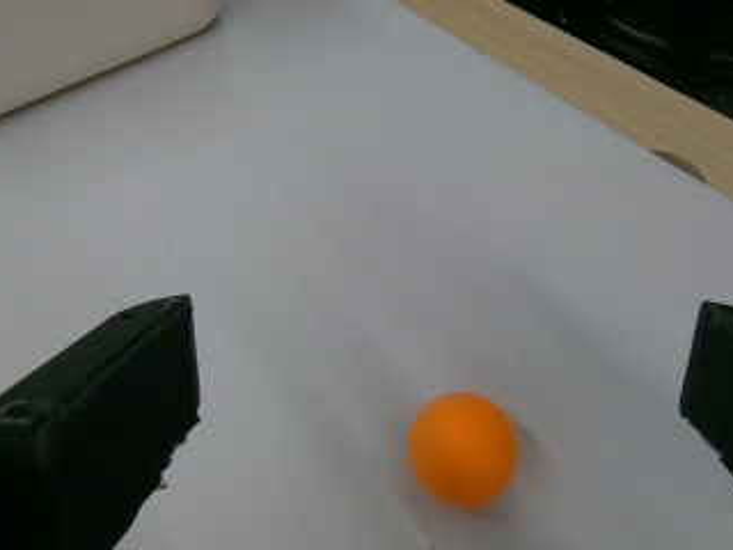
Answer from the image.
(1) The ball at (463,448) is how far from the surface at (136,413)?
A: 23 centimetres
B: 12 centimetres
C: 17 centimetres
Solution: B
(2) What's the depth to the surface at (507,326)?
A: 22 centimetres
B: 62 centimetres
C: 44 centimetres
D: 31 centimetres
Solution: A
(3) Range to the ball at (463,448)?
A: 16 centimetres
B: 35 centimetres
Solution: A
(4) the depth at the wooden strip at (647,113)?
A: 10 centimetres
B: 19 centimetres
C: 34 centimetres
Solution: C
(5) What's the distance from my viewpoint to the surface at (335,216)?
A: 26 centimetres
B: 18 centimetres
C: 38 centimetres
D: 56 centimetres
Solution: A
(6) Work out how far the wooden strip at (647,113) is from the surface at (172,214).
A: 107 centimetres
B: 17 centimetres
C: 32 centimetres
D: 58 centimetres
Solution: C
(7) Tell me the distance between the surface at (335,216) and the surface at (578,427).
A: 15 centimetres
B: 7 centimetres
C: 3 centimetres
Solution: A
